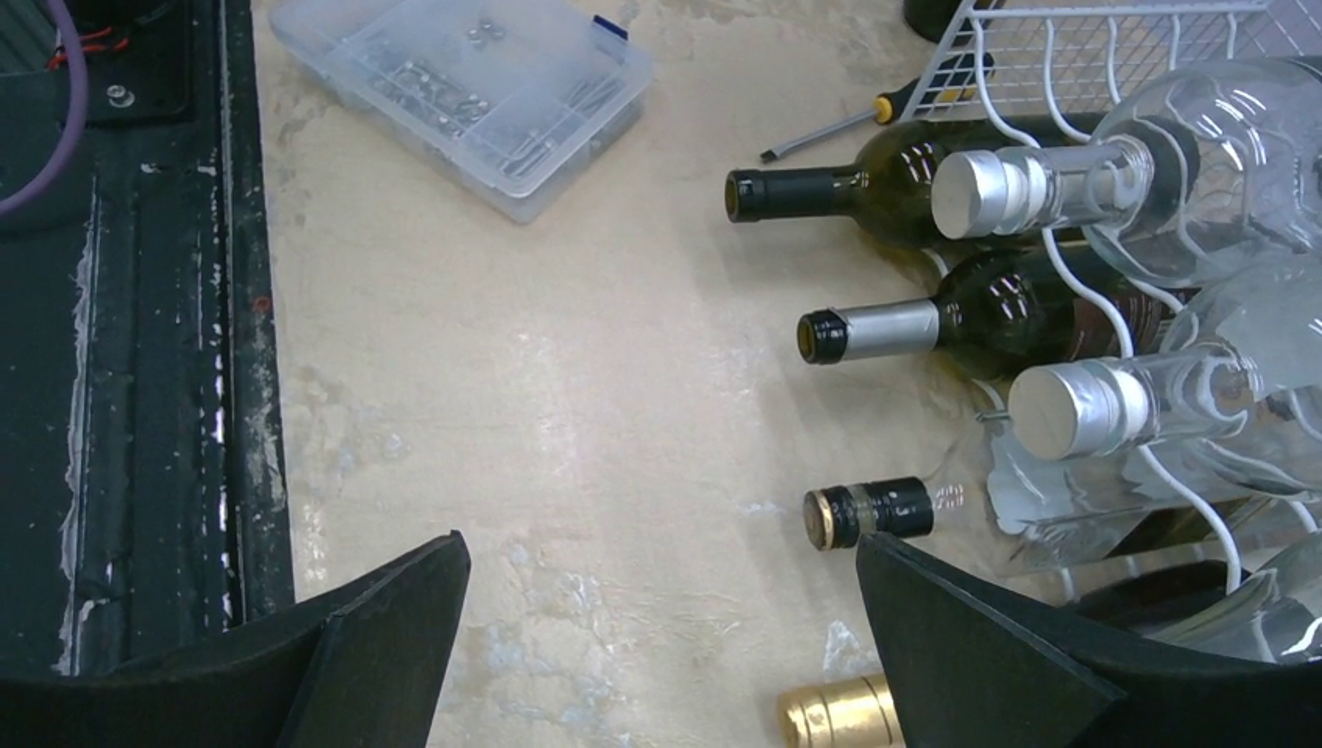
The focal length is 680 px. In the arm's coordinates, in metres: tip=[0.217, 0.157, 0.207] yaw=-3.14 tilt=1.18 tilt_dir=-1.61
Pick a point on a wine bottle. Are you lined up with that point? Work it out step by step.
Wine bottle: pixel (1003, 318)
Where the gripper would land if lowered straight down: (615, 632)
Gap right in the image ~ 0.194 m
Gap up in the image ~ 0.150 m
Image right, in the arm's axes = (cos(yaw), sin(yaw)) = (cos(-3.14), sin(-3.14)) = (-1.000, -0.002)
Image up, in the arm's axes = (-sin(yaw), cos(yaw)) = (0.002, -1.000)
Move = gap right * image right + gap up * image up = 0.194 * (-1.000, -0.002) + 0.150 * (0.002, -1.000) = (-0.194, -0.150) m
Goal = tip + move = (0.217, 0.157) + (-0.194, -0.150) = (0.023, 0.007) m
Length of the move = sqrt((-0.194)**2 + (-0.150)**2) = 0.245 m
Lined up (within 0.02 m)? 0.245 >= 0.02, so no
